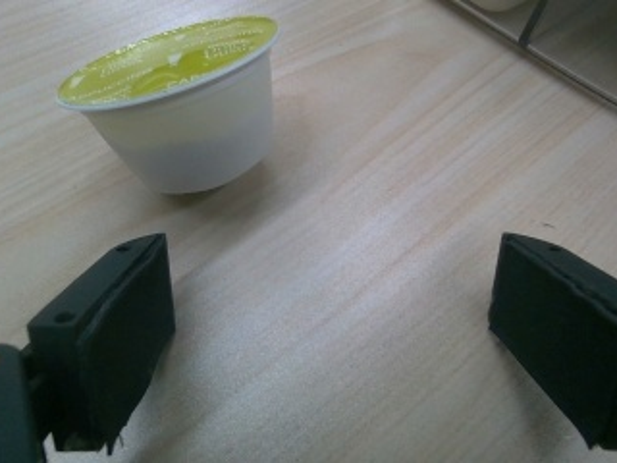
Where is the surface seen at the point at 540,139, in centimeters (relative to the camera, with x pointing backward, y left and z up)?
(-13.5, -7.4, 2.9)

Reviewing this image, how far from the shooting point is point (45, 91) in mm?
139

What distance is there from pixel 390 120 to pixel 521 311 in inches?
3.00

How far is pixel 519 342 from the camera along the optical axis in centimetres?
8.3

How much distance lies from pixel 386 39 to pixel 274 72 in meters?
0.045

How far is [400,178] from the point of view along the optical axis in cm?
12.6

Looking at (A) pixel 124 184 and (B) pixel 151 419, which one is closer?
(B) pixel 151 419

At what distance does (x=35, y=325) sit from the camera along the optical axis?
5.8 cm

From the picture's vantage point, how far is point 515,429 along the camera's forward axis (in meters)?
0.094

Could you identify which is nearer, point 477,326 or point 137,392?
point 137,392

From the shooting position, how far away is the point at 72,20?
0.157 m

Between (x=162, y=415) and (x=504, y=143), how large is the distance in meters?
0.124

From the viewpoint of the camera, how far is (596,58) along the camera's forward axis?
0.152 m

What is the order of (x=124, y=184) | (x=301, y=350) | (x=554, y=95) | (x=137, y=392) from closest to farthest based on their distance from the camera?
(x=137, y=392), (x=301, y=350), (x=124, y=184), (x=554, y=95)

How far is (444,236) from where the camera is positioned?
0.117 metres

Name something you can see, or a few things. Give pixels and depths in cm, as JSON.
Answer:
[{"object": "capsule", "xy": [176, 107], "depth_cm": 8.3}]

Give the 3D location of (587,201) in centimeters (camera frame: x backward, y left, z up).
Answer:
(-12.4, -8.1, 0.9)
